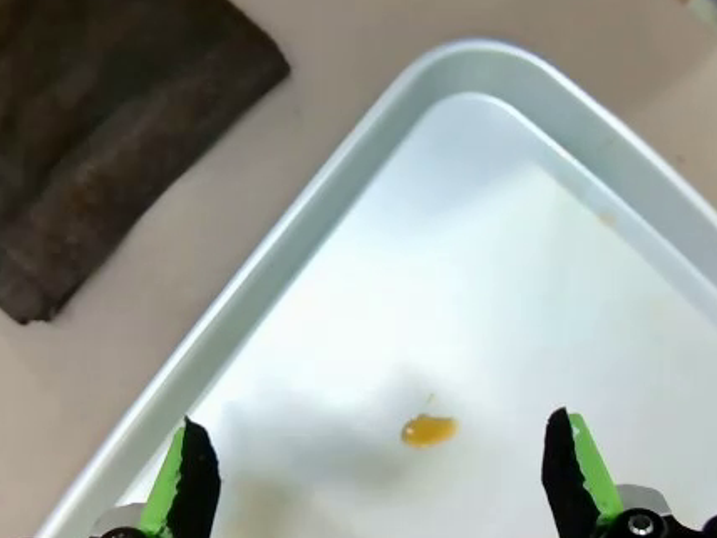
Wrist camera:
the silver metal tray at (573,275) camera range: 11 inches
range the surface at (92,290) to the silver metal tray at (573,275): 8 inches
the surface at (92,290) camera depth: 9 inches
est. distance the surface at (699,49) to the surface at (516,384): 9 inches
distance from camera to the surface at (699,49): 12 inches
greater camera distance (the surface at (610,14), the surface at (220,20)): the surface at (610,14)
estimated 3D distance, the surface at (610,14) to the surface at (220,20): 8 inches
